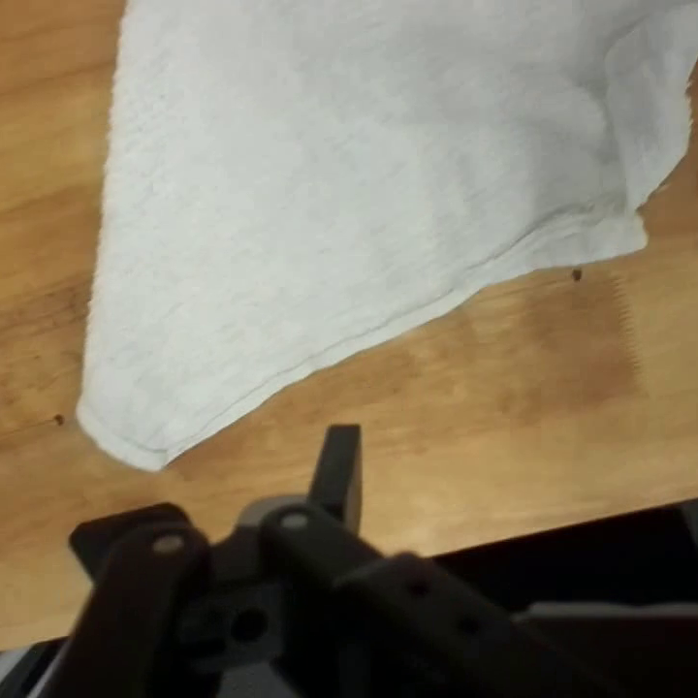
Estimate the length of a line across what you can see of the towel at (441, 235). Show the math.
True size ≈ 26.3 cm
Edges: (100, 235), (645, 235)
Size in the image = 645 - 100 = 545 px
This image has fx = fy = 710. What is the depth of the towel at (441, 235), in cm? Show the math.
Distance from the camera = focal length * true size / size in the image = 710 * 26.3 / 545 = 34.3 cm
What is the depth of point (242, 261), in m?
0.353
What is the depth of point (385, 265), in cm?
35.2
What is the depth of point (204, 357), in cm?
37.7
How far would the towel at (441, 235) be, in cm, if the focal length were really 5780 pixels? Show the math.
Distance from the camera = focal length * true size / size in the image = 5780 * 26.3 / 545 = 278.9 cm
